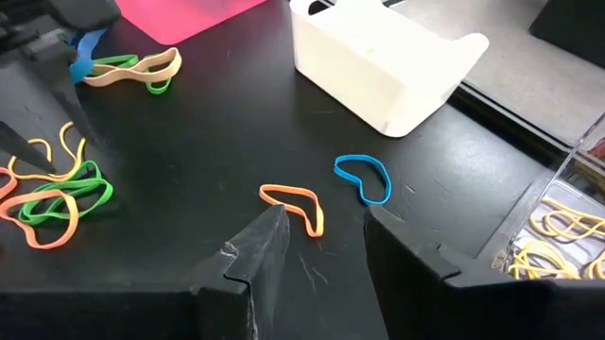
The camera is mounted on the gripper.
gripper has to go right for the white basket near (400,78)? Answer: Yes
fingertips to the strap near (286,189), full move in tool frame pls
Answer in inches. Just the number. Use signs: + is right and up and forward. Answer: (-1, -3, 7)
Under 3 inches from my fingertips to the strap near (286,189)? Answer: No
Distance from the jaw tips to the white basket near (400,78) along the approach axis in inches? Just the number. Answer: 8
